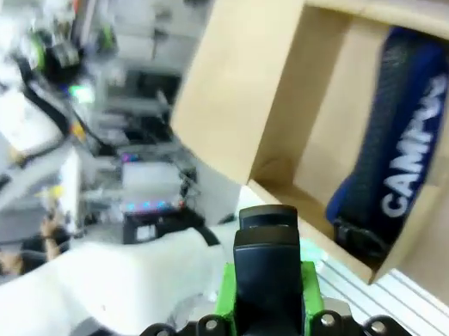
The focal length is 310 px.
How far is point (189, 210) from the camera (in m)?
2.248
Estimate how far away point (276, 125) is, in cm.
34.3
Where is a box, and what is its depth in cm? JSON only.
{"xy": [320, 106], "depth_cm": 36.9}
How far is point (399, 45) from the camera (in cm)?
21.6
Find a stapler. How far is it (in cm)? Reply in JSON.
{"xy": [267, 277], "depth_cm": 12.4}
